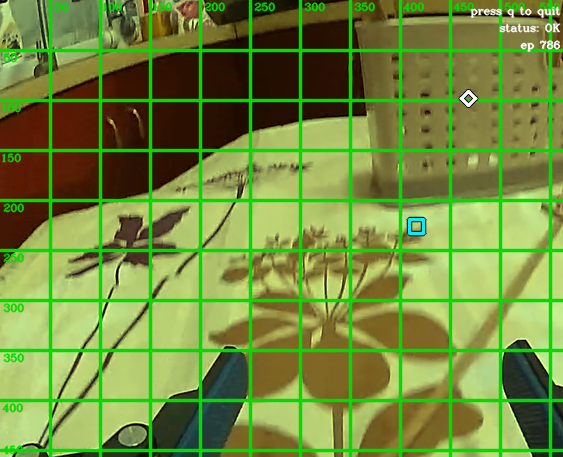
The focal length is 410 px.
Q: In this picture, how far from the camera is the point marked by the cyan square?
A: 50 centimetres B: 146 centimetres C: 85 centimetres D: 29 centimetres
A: D
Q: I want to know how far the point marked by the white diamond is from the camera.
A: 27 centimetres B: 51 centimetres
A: A
